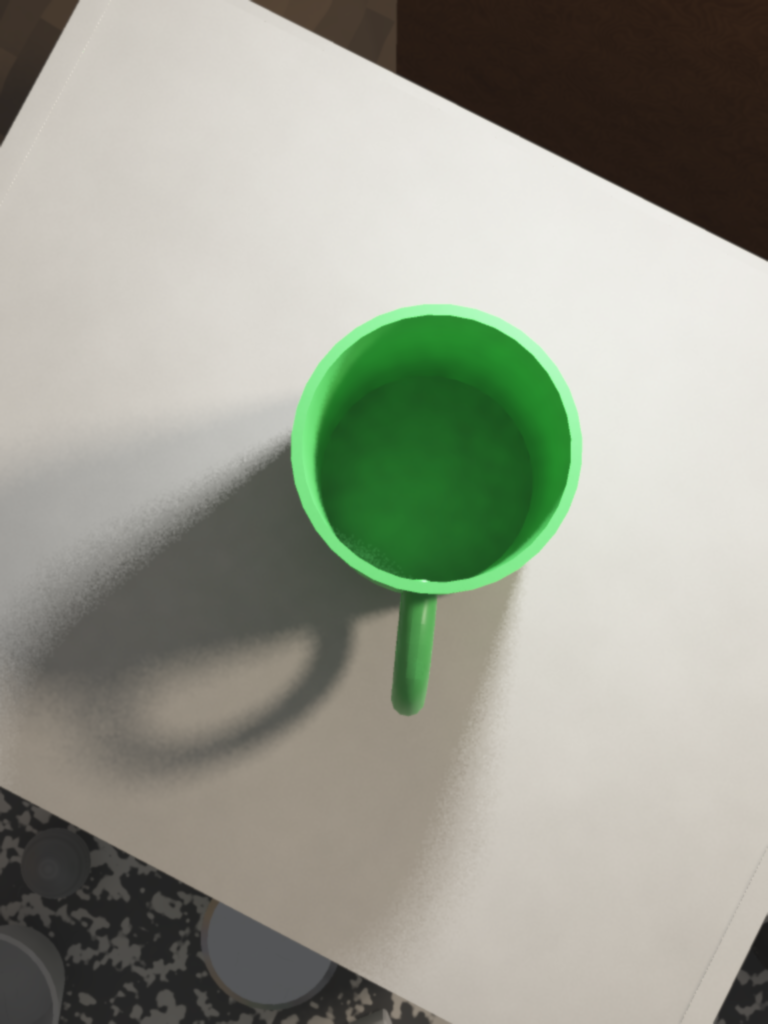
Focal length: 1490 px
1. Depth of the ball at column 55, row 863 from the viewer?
33.1 inches
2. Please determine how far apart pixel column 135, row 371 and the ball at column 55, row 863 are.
16.6 inches
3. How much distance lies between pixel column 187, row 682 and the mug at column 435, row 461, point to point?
4.5 inches
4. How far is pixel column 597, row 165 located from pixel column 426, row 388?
32.5 inches
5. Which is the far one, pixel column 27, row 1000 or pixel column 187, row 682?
pixel column 27, row 1000
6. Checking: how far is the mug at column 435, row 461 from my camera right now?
20.1 inches
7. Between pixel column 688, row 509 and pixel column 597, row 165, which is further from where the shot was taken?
pixel column 597, row 165
